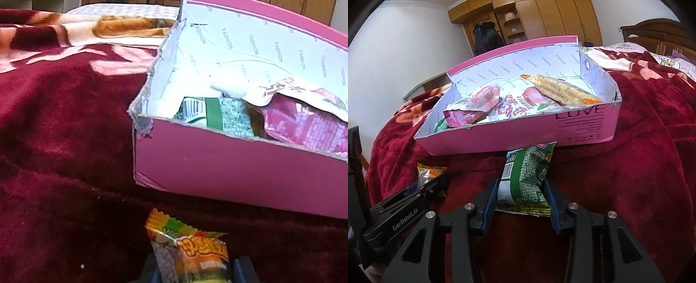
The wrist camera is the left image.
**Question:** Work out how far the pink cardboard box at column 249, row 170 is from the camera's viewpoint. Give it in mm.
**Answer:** 119 millimetres

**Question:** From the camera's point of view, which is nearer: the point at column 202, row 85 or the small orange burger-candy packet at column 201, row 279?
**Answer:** the small orange burger-candy packet at column 201, row 279

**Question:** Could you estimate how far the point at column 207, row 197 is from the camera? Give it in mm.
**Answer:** 136 millimetres

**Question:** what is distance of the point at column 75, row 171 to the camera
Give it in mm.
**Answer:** 133 millimetres

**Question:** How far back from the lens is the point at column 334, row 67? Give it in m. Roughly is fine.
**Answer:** 0.23 metres

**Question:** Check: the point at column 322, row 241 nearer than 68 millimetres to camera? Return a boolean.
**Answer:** false

